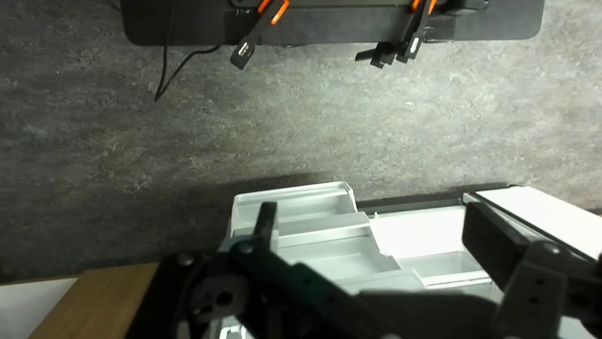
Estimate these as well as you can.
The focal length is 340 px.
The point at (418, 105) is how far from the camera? 1.481 metres
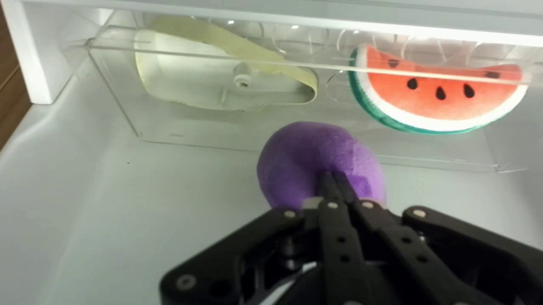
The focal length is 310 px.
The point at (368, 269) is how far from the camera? 0.090 metres
